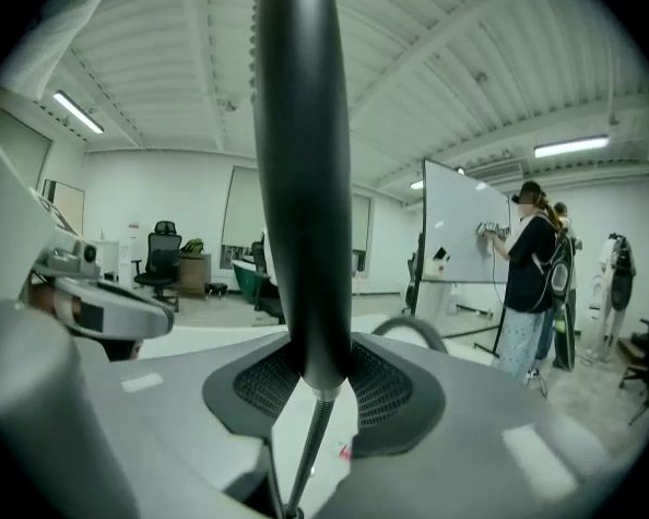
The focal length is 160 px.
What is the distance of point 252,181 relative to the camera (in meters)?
3.08

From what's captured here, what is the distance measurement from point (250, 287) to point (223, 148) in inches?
102.91

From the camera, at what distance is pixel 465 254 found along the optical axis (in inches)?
39.96

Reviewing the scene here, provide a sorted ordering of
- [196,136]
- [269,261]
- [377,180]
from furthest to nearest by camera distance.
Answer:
[377,180] → [196,136] → [269,261]

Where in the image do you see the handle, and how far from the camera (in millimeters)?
(302,198), 53 millimeters

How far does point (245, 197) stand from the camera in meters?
3.06

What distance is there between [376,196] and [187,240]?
4.47m

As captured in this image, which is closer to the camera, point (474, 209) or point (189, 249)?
point (474, 209)

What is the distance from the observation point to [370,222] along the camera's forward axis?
4.08m

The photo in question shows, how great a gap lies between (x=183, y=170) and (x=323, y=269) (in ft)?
13.59

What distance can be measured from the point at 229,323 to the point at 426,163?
2626mm

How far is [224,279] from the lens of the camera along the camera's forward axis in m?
2.94

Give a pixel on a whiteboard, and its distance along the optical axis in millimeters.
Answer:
(457,235), 1008 millimeters

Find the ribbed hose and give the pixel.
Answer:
(307, 449)

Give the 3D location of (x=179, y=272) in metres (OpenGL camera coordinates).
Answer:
(-2.009, -0.198, -1.878)

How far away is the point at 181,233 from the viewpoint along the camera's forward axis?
8.651 ft

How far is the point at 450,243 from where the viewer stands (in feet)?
3.29

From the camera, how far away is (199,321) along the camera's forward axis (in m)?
1.73

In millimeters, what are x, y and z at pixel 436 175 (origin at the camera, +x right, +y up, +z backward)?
(825, 616, -989)

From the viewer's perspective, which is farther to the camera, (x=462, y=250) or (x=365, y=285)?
(x=365, y=285)
